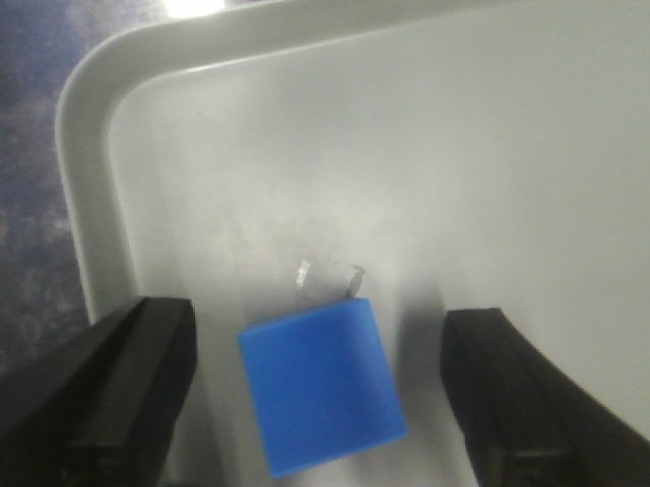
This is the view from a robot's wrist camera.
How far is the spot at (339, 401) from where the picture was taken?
The camera is 120 mm from the spot at (339, 401).
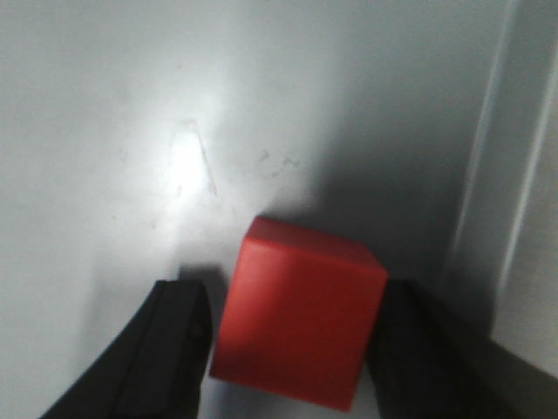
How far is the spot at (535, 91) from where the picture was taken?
The camera is 120 mm from the spot at (535, 91).
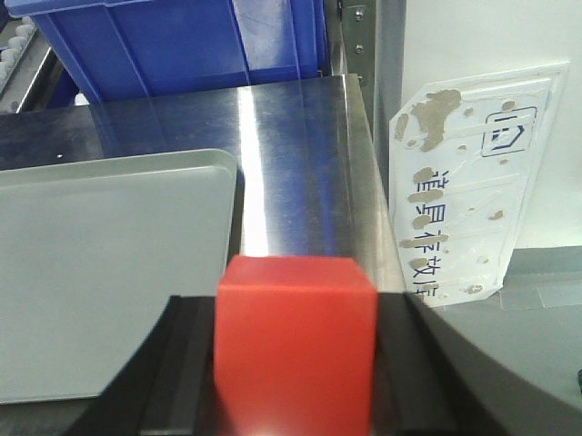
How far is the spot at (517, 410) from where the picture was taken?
The camera is 67 mm from the spot at (517, 410).
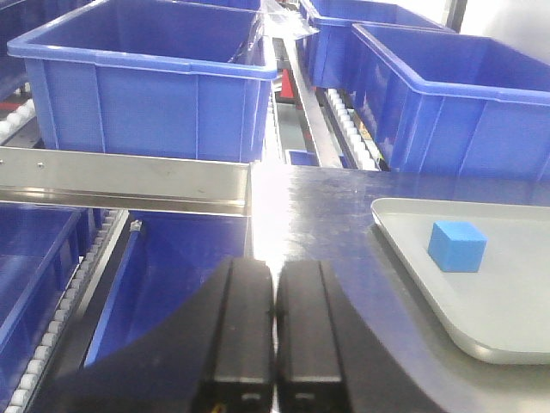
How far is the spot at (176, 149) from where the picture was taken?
The camera is 617 mm from the spot at (176, 149).
